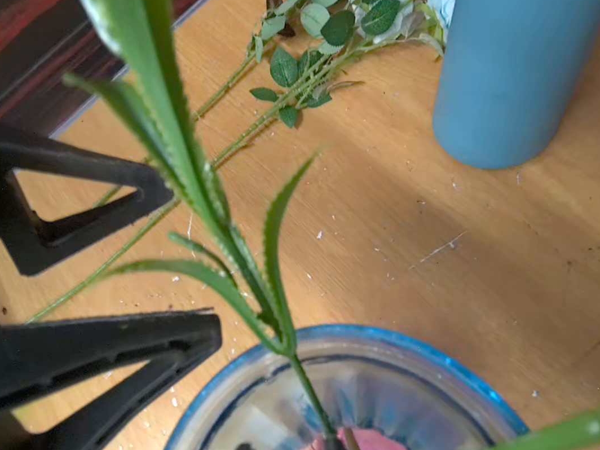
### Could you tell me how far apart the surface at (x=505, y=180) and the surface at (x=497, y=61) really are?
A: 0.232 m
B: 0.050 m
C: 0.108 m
C

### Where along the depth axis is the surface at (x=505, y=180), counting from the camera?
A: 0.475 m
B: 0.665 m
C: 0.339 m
C

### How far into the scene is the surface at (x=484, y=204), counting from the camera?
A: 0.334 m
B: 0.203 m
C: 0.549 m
A

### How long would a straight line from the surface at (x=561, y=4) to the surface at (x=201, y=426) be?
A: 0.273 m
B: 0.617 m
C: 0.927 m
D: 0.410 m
A

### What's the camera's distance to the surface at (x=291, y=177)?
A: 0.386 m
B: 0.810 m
A

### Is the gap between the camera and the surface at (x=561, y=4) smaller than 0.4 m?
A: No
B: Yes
B

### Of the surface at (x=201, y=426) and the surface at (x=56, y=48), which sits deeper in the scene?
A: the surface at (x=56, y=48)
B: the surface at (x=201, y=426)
A

